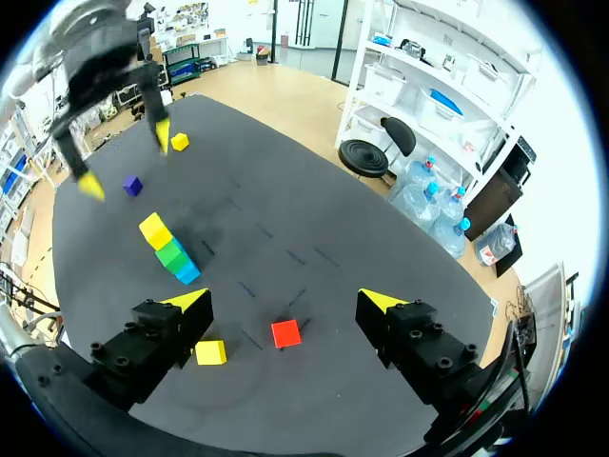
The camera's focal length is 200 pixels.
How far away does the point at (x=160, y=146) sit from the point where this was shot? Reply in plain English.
Depth: 182 mm.
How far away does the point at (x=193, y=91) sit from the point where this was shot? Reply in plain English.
Depth: 2271 mm.
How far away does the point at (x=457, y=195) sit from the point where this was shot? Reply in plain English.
Depth: 873 mm.
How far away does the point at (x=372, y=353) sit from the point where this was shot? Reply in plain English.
Depth: 221 mm.
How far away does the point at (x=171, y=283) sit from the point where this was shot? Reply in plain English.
Depth: 253 mm.
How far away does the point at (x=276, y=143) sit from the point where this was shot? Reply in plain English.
Depth: 441 mm.
